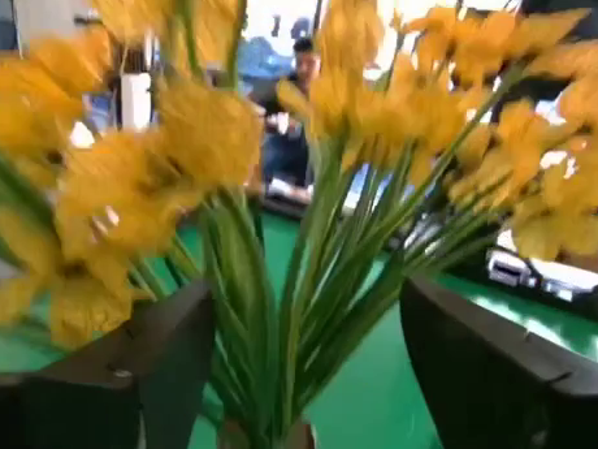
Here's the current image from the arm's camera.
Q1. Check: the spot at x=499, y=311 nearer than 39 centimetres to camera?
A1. nope

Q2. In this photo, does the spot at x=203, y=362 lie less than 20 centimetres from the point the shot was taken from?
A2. yep

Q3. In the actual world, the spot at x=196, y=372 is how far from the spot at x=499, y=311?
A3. The distance is about 53.6 centimetres.

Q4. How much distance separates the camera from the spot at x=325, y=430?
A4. 33.0 centimetres or so.

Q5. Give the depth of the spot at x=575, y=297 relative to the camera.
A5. I'd estimate 55.3 centimetres.

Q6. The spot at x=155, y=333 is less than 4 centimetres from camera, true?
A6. nope

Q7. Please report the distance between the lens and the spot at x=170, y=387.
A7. 6.7 centimetres from the camera.

